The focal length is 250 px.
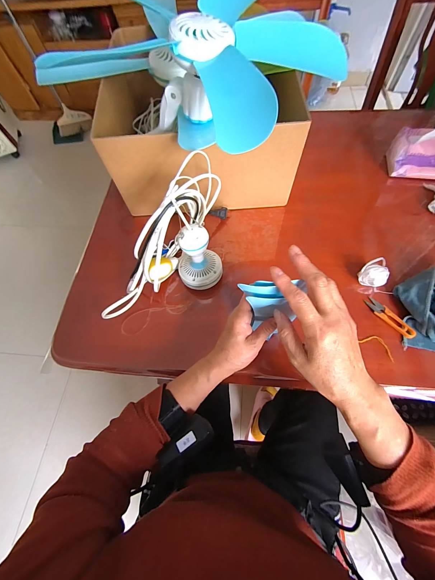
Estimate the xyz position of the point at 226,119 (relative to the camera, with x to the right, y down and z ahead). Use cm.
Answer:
(0.9, -18.1, 26.1)

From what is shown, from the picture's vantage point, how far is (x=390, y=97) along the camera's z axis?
6.094ft

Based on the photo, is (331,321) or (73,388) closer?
(331,321)

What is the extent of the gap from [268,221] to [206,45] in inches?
12.77

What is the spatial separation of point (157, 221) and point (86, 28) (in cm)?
213.4

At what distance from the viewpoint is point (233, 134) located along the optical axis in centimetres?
25.4

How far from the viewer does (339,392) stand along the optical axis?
24.9cm

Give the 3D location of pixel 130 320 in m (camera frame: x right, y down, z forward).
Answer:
(-0.176, 0.062, 0.498)

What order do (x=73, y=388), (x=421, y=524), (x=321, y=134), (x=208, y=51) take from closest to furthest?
(x=421, y=524) < (x=208, y=51) < (x=321, y=134) < (x=73, y=388)

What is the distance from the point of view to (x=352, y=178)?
619 mm

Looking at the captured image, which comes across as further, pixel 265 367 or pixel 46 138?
pixel 46 138

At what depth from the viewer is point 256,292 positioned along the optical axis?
11.70 inches

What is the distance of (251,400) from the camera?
1071mm

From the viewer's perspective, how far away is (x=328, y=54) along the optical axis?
33.8 centimetres

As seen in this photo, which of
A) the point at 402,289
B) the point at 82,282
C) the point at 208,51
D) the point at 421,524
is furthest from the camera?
the point at 82,282

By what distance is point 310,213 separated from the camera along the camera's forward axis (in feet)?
1.90

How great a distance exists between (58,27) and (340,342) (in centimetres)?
238.3

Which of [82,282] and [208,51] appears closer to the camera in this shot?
[208,51]

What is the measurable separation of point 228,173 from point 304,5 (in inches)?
27.38

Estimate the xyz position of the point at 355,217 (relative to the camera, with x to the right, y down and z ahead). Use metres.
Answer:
(0.325, -0.169, 0.578)

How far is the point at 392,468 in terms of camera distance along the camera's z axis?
238 millimetres

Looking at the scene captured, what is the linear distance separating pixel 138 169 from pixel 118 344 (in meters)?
0.34

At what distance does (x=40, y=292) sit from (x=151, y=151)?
1926 mm
